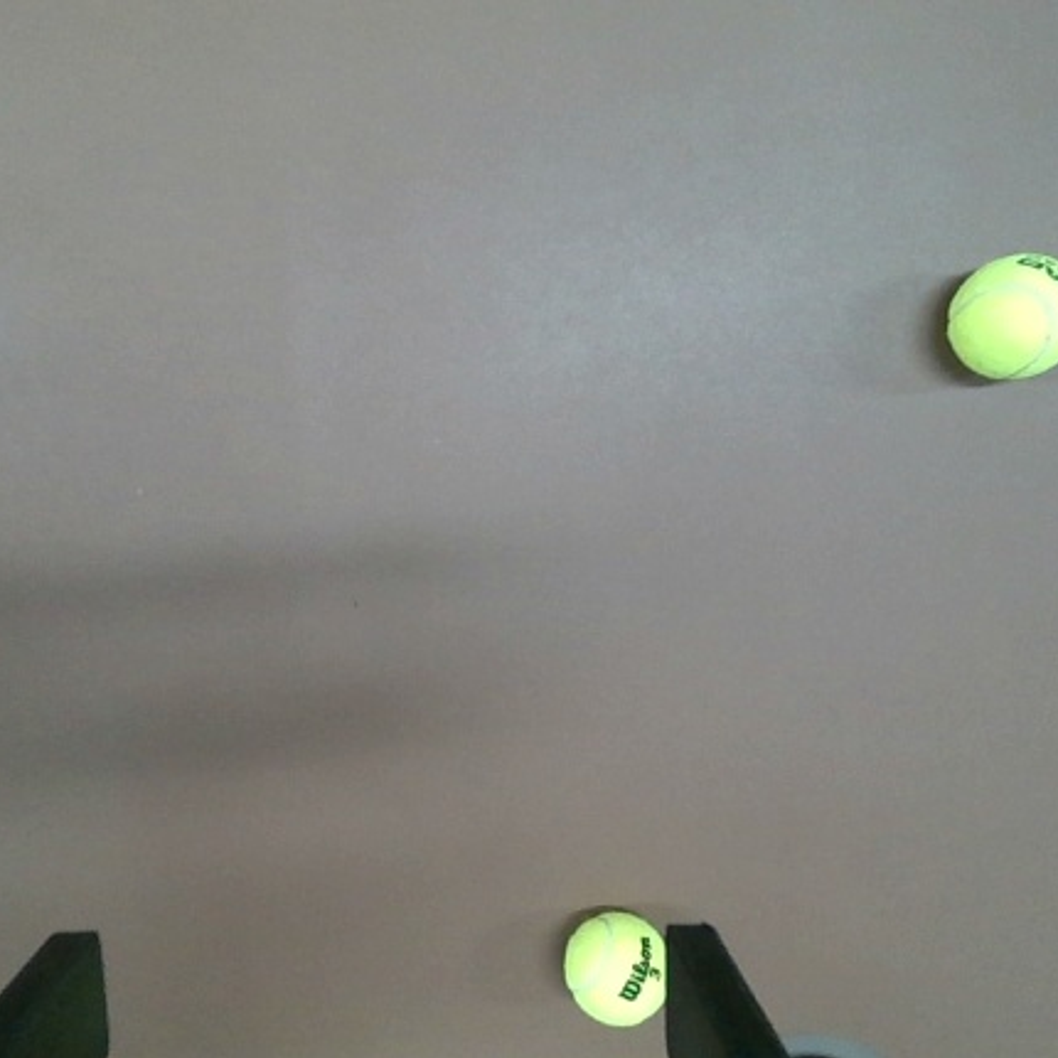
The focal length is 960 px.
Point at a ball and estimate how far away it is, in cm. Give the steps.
Location: (1019, 313)
Opposite edges: (1018, 254), (1018, 377)
Size in the image = 377 − 254 = 123 px
Actual size ≈ 6.5 cm
Depth = focal length × actual size / size in the image = 960 × 6.5 / 123 = 50.7 cm
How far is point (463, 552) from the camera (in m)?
0.604
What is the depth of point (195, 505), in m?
0.609
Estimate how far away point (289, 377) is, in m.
0.590
